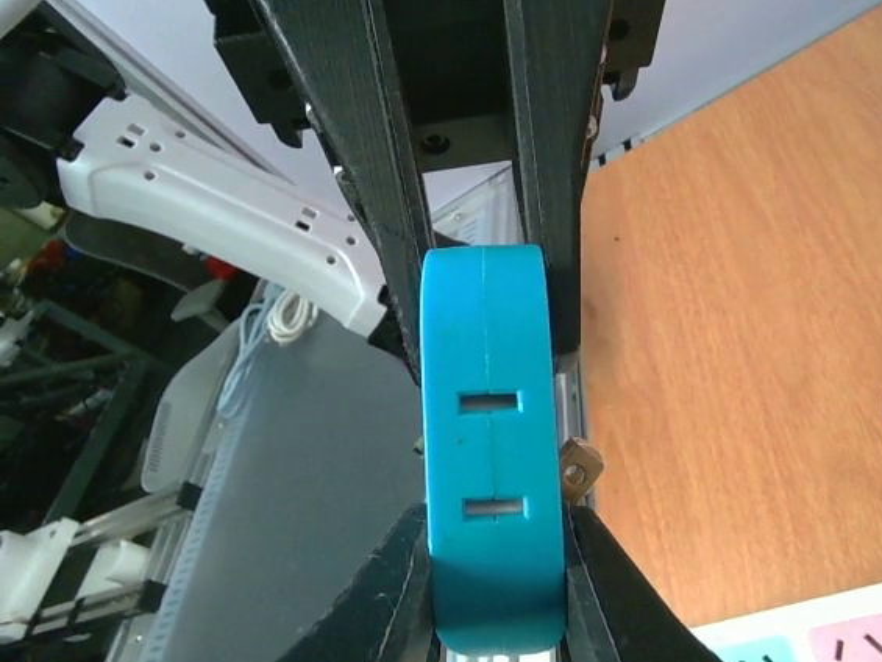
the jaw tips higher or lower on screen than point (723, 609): higher
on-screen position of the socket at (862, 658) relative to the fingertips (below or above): below
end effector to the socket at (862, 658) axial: 9.0 centimetres
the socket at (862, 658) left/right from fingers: right by 14.5 centimetres
